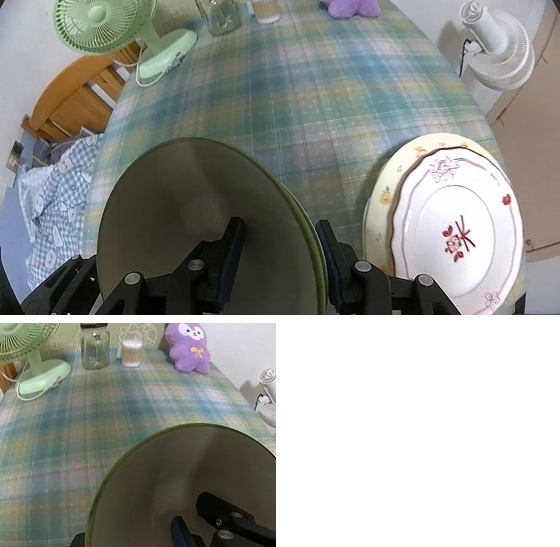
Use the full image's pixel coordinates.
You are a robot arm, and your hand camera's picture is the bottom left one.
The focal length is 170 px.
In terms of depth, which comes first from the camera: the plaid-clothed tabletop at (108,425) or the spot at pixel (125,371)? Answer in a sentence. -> The plaid-clothed tabletop at (108,425) is closer to the camera.
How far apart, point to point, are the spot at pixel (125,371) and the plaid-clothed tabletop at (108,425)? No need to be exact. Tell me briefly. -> Roughly 22 cm.
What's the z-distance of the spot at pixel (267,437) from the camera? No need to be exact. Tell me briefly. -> Somewhere near 35 cm.
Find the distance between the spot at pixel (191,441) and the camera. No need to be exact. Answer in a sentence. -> Its depth is about 10 cm.
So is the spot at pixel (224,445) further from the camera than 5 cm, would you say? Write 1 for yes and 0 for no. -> 1
